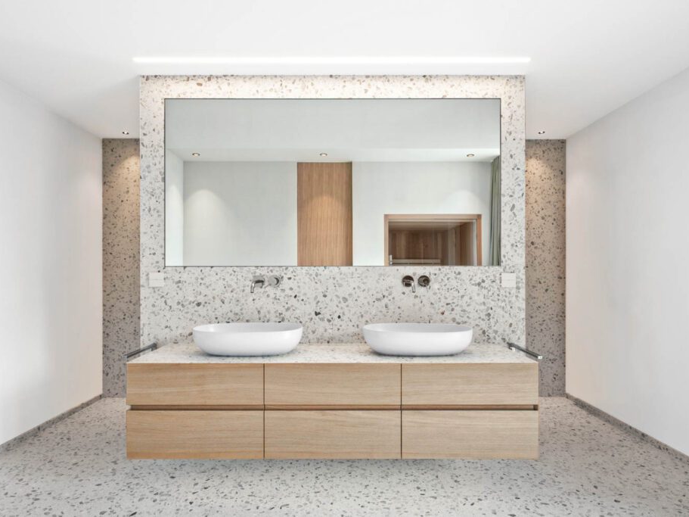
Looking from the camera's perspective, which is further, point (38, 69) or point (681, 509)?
point (38, 69)

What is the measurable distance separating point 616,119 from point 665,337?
1809 mm

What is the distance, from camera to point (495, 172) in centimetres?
355

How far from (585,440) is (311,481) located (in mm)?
2123

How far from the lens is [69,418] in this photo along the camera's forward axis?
4.31 metres

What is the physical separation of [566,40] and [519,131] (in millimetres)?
700

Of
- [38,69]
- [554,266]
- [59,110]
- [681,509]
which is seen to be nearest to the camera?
[681,509]

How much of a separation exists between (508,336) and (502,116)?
5.02ft

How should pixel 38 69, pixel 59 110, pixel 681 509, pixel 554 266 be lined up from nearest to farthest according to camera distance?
1. pixel 681 509
2. pixel 38 69
3. pixel 59 110
4. pixel 554 266

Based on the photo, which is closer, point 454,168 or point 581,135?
point 454,168

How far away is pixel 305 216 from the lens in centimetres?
353

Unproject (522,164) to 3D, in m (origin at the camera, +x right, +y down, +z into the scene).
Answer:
(1.24, -0.65, 3.53)

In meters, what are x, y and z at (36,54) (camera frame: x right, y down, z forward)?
(-1.89, -1.25, 3.08)

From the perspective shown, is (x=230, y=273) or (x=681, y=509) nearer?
(x=681, y=509)

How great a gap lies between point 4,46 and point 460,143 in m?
2.92

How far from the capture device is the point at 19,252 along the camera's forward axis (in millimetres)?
3653

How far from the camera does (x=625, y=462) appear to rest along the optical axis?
338 cm

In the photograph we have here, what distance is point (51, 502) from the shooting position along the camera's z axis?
8.94ft

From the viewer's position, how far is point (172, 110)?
354 cm

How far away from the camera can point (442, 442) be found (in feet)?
9.39

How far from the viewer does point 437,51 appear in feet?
10.4

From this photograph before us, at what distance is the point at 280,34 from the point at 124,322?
3379 mm

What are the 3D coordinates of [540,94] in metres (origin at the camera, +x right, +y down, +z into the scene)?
(1.49, -1.24, 3.88)
